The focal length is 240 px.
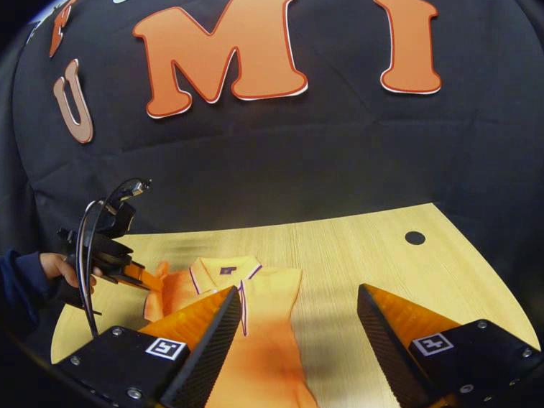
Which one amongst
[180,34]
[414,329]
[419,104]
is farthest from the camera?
[419,104]

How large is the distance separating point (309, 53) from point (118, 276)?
1.757ft

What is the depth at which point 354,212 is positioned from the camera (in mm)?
616

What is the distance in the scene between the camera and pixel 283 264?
0.506 meters

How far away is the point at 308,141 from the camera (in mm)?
471

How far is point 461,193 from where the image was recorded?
21.70 inches

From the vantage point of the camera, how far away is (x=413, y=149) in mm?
470

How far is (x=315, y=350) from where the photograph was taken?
0.303 meters

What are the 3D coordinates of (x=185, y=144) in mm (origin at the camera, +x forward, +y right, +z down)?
(477, -198, -148)

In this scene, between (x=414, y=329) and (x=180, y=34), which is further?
(x=180, y=34)

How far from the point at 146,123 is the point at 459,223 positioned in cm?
102.7

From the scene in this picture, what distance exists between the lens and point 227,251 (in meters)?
0.574

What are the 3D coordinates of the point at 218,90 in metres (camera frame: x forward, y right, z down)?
(0.389, -0.108, -0.246)

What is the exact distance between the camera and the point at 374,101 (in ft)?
1.309

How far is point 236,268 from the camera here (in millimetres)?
501

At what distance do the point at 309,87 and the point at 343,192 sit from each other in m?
0.308

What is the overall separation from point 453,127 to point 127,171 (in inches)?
34.08

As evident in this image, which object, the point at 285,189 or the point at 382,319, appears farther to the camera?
the point at 285,189

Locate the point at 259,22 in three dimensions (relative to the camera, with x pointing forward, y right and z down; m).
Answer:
(0.293, -0.034, -0.373)

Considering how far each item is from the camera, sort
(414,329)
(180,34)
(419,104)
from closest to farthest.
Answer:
(414,329) → (180,34) → (419,104)

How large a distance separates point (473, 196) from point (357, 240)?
0.476 meters

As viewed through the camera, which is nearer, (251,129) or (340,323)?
(340,323)

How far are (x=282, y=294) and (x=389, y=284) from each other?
0.216 meters
